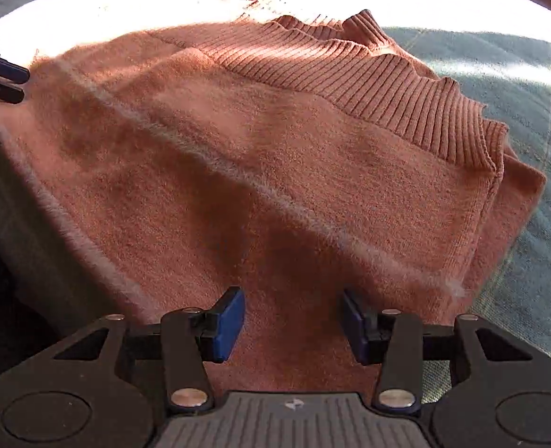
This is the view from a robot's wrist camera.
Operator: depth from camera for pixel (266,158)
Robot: around 196 mm
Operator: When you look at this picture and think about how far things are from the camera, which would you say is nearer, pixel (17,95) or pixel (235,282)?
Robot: pixel (235,282)
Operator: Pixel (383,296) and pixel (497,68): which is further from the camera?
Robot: pixel (497,68)
